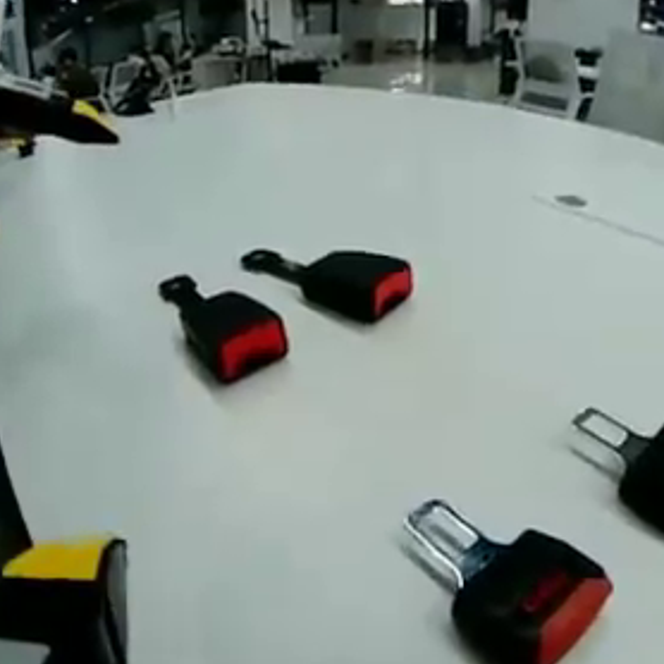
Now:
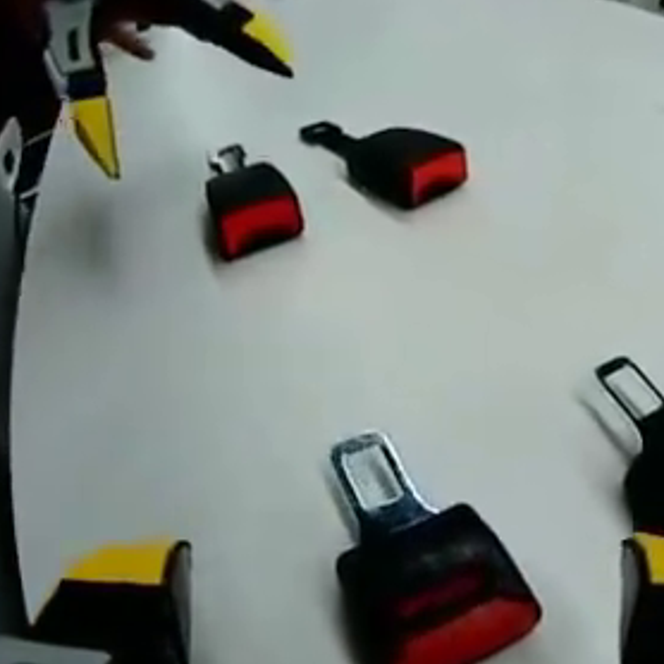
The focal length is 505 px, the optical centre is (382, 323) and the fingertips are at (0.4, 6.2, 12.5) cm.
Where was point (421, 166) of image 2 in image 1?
[379, 284]
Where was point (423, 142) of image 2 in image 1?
[371, 262]
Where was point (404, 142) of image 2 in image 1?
[353, 264]
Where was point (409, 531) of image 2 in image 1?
[499, 559]
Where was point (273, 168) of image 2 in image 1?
[246, 297]
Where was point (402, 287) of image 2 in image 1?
[392, 387]
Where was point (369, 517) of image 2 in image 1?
[458, 560]
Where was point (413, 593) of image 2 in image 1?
[529, 595]
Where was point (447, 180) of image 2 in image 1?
[399, 293]
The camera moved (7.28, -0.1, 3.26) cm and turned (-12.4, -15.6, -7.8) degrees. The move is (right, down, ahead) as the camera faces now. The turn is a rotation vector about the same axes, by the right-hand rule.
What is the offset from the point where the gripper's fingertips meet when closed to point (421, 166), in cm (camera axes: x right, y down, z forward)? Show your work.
Match in image 1: (379, 284)
Lens distortion: small
With the camera's turn undone = (379, 284) rotated by (12.4, 15.6, 7.8) degrees = (537, 176)
Shift in x = 537 - 421 = 116 px
Pixels from centre = 537 - 382 = 155 px
Depth = (focal length * move right - pixels from centre * move ahead) / shift = (505 * 7.28 - 155 * 3.26) / 116 = (3676.4 - 505.3) / 116 = 3171.1 / 116 = 27.3 cm
Right of the camera ~ 2.2 cm
Down from the camera ~ -8.9 cm
Offset = (right, down, depth) - fingertips = (2.2, -8.9, 27.3) - (0.4, 6.2, 12.5) = (1.8, -15.1, 14.8) cm
Between the fingers? no
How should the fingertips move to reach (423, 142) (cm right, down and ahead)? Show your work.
Match in image 1: (371, 262)
Lens distortion: small
With the camera's turn undone = (371, 262) rotated by (12.4, 15.6, 7.8) degrees = (532, 151)
Shift in x = 532 - 423 = 109 px
Pixels from centre = 532 - 382 = 150 px
Depth = (focal length * move right - pixels from centre * move ahead) / shift = (505 * 7.28 - 150 * 3.26) / 109 = (3676.4 - 489) / 109 = 3187.4 / 109 = 29.2 cm
Right of the camera ~ 2.5 cm
Down from the camera ~ -11.0 cm
Offset = (right, down, depth) - fingertips = (2.5, -11.0, 29.2) - (0.4, 6.2, 12.5) = (2.1, -17.2, 16.7) cm
Between the fingers? no
